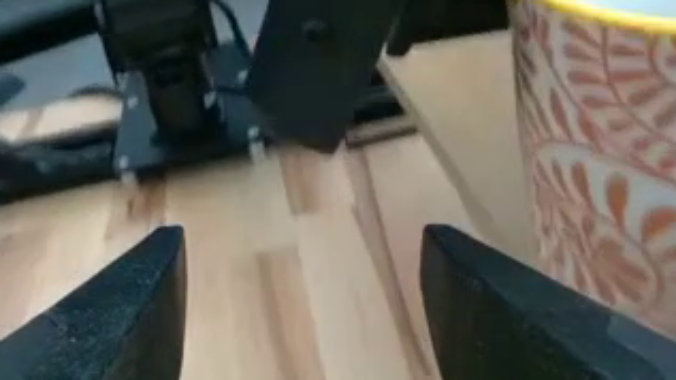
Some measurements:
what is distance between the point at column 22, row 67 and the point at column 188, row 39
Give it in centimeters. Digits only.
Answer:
43.2
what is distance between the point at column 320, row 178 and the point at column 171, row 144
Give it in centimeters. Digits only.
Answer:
12.8
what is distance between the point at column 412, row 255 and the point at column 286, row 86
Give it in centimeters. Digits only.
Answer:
33.6
